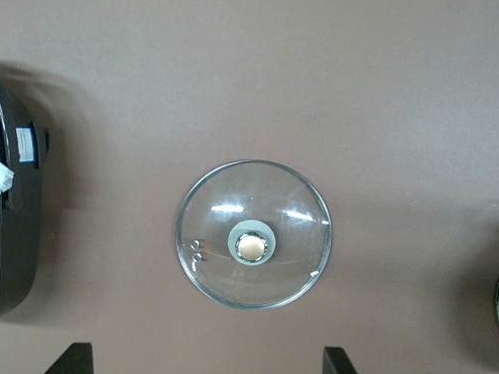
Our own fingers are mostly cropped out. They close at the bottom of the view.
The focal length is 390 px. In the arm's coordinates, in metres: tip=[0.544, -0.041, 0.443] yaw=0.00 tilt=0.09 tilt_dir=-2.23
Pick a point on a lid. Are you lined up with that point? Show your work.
Lid: pixel (253, 225)
Spot straight below the gripper: (242, 214)
Error right in the picture ≈ 0.018 m
Error up in the picture ≈ -0.012 m
Picture right, in the arm's axes = (cos(yaw), sin(yaw)) = (cos(0.00), sin(0.00)) = (1.000, 0.000)
Picture up, in the arm's axes = (-sin(yaw), cos(yaw)) = (0.000, 1.000)
Move = error right · picture right + error up · picture up = 0.018 · (1.000, 0.000) + (-0.012) · (0.000, 1.000) = (0.018, -0.012) m
Target = tip + move = (0.544, -0.041) + (0.018, -0.012) = (0.562, -0.053) m
Distance to move = √(0.018² + (-0.012)²) = 0.022 m
Lined up (within 0.02 m)? 0.022 ≥ 0.02, so no
